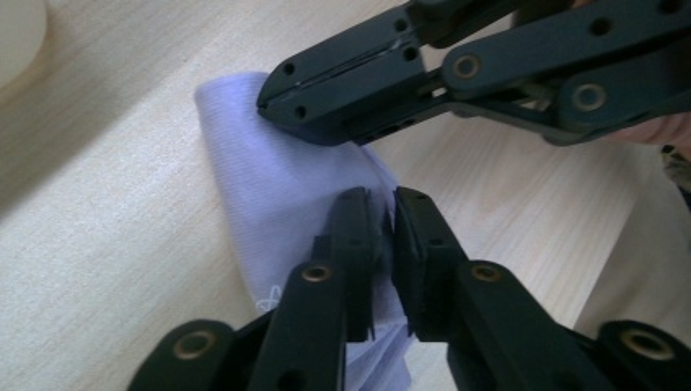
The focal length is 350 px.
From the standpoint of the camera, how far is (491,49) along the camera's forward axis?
0.066 m

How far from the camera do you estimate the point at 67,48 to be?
103 mm

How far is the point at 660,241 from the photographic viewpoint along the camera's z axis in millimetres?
251

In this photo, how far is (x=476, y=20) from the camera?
0.085 m

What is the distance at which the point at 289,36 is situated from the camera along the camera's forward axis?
5.02 inches

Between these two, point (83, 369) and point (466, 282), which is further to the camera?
point (83, 369)

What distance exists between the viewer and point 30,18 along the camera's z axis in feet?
0.299

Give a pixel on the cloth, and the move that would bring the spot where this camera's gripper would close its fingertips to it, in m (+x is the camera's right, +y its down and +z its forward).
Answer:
[269, 188], offset (-0.029, -0.008, -0.026)

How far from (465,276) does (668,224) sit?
285 mm

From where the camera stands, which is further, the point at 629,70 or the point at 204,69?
the point at 204,69

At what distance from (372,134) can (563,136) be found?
1.57 inches

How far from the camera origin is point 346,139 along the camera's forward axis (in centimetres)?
8.8

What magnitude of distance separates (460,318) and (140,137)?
10.2cm

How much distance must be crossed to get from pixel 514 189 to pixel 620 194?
0.072 m

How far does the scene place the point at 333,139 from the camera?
0.293 ft

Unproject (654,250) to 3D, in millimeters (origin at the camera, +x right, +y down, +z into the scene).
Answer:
(222, 40, 250)

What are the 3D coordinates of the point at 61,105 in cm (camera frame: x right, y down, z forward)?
(-8.1, -2.6, 10.1)

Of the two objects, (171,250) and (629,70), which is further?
(171,250)
